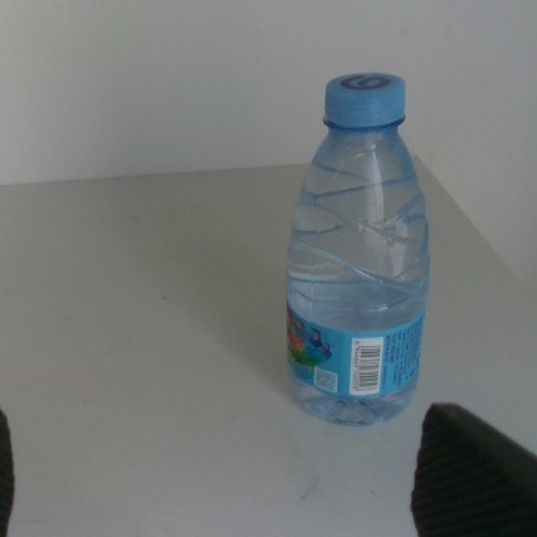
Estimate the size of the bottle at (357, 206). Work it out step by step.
Real span ≈ 16.9 cm
Opposite edges: (357, 75), (357, 424)
Span in pixels = 424 − 75 = 349 px
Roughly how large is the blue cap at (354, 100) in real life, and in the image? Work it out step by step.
Real span ≈ 3.0 cm
Opposite edges: (325, 100), (403, 100)
Span in pixels = 403 − 325 = 78 px
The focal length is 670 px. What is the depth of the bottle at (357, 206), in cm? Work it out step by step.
Depth = focal length × real span ÷ span in pixels = 670 × 16.9 ÷ 349 = 32.4 cm
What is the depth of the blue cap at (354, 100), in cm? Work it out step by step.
Depth = focal length × real span ÷ span in pixels = 670 × 3.0 ÷ 78 = 25.8 cm
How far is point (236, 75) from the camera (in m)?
0.591
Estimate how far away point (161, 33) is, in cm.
57.1
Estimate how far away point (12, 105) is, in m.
0.603
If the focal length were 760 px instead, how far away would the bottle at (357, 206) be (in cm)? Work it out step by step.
Depth = focal length × real span ÷ span in pixels = 760 × 16.9 ÷ 349 = 36.8 cm
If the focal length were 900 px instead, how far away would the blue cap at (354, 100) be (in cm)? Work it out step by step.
Depth = focal length × real span ÷ span in pixels = 900 × 3.0 ÷ 78 = 34.6 cm
